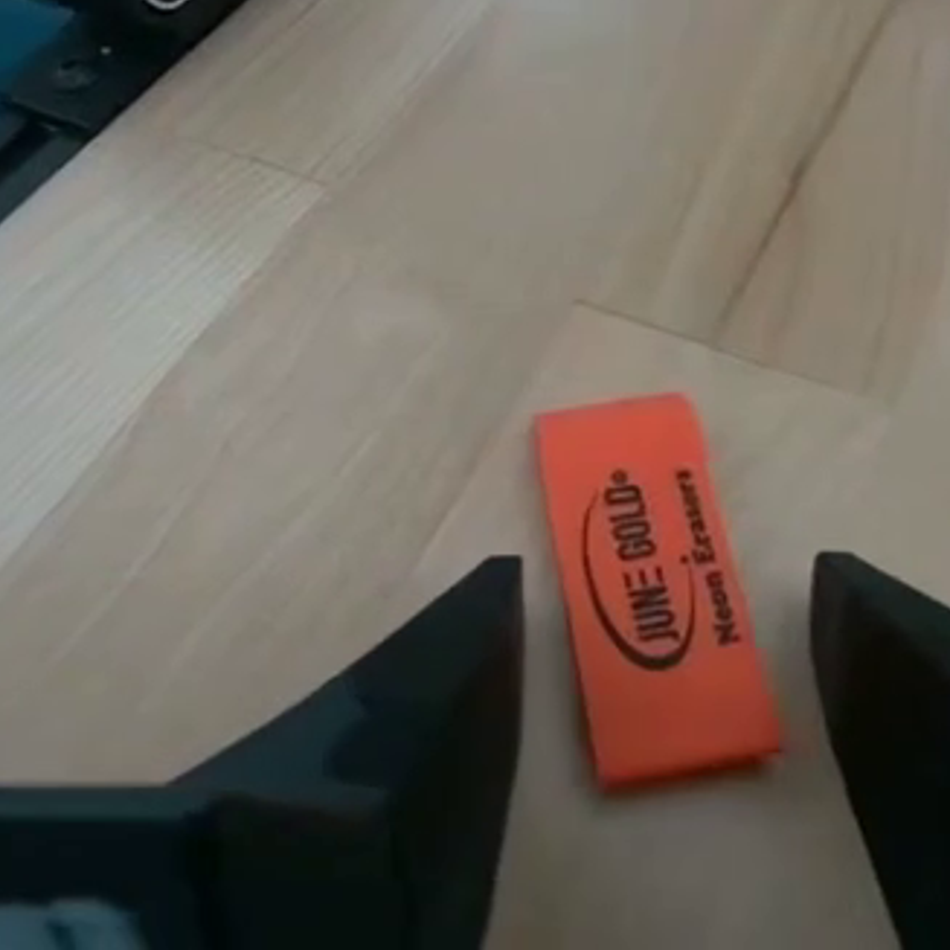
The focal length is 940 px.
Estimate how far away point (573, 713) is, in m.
0.105
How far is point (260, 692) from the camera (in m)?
0.108
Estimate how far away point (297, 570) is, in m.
0.116
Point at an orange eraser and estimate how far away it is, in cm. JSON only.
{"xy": [669, 663], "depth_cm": 10.2}
